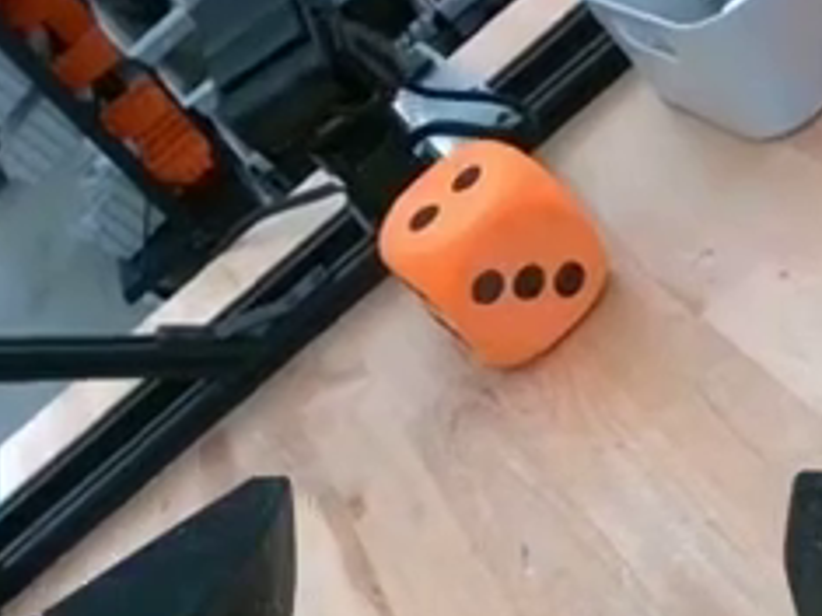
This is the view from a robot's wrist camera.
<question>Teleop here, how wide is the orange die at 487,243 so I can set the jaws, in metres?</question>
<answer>0.104 m.</answer>
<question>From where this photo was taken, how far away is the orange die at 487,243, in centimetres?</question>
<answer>51.2 cm.</answer>
